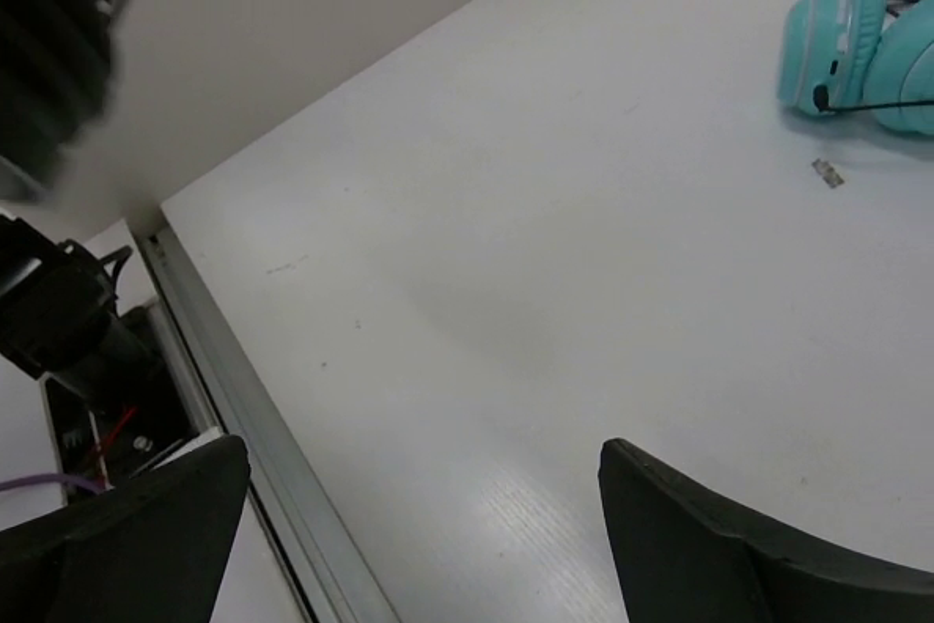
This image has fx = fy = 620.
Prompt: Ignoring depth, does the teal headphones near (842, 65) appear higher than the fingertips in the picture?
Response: yes

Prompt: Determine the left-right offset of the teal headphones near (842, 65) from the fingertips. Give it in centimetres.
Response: right 25.3

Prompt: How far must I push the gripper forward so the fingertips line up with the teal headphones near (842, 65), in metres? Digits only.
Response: 0.314

